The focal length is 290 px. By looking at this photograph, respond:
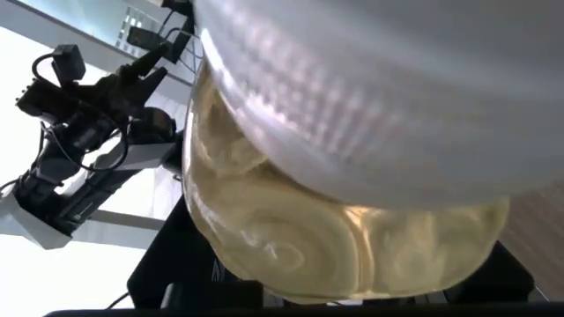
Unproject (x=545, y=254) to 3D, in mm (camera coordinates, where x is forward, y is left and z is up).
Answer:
(253, -232, -86)

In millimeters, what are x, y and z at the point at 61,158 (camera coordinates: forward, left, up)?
(413, 318, -2)

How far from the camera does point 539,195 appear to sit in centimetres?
27.0

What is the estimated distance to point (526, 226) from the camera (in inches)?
10.57

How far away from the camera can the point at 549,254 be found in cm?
25.1

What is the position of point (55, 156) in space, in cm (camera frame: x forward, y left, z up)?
(41.1, 32.5, 0.0)

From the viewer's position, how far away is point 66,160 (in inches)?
16.43

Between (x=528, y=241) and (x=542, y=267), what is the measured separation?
0.073ft

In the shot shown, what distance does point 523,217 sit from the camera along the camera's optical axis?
0.272 meters

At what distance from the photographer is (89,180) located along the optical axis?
1.489 feet

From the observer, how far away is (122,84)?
1.487ft

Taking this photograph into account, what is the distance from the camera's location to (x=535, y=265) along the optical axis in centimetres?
25.6

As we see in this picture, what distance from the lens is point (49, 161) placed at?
1.352 ft
